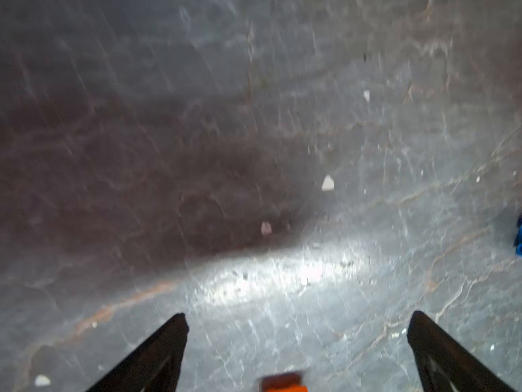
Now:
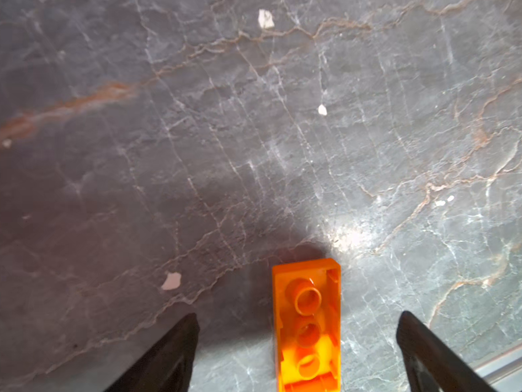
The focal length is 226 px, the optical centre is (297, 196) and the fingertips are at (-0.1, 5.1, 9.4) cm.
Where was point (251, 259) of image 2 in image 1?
[247, 384]
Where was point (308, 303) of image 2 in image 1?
out of view
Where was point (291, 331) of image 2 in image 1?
out of view
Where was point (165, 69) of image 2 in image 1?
[195, 269]
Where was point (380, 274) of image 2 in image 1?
[344, 390]
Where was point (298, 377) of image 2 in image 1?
out of view
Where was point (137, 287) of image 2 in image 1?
out of view
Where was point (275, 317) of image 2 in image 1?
out of view
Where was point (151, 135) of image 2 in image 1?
[183, 310]
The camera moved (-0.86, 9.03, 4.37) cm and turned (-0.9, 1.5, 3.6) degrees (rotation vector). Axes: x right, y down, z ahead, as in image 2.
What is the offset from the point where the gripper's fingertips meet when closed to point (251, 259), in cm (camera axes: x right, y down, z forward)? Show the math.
Same point in image 1: (247, 384)
Lens distortion: small, but non-square pixels can throw off triangulation
Depth by eye ~ 11.0 cm
Right of the camera ~ -2.2 cm
Down from the camera ~ 2.8 cm
From the fingertips = (right, down, depth) - fingertips = (-2.2, 2.8, 11.0) - (-0.1, 5.1, 9.4) = (-2.1, -2.3, 1.6) cm
Would closing now pinch that exact spot? no
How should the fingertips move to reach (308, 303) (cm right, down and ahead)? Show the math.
Same point in image 1: out of view, so can't triangulate
Depth by eye ~ 10.9 cm
Right of the camera ~ 0.5 cm
Down from the camera ~ 4.8 cm
From the fingertips = (right, down, depth) - fingertips = (0.5, 4.8, 10.9) - (-0.1, 5.1, 9.4) = (0.6, -0.3, 1.5) cm
Would closing now pinch that exact spot? maybe
